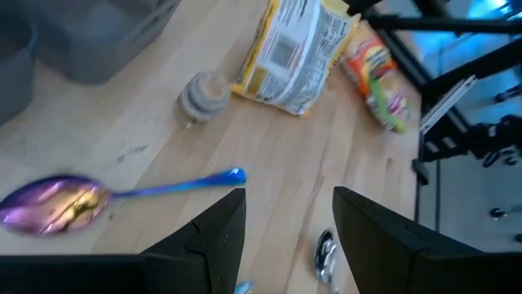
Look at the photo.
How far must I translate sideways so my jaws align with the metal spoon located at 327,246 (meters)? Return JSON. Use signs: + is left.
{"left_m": -0.065}
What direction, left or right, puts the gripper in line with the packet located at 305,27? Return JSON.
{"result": "right"}
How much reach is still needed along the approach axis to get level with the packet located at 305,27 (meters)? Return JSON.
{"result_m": 0.229}
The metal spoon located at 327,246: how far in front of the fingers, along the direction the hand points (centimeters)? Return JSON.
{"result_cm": 15.8}
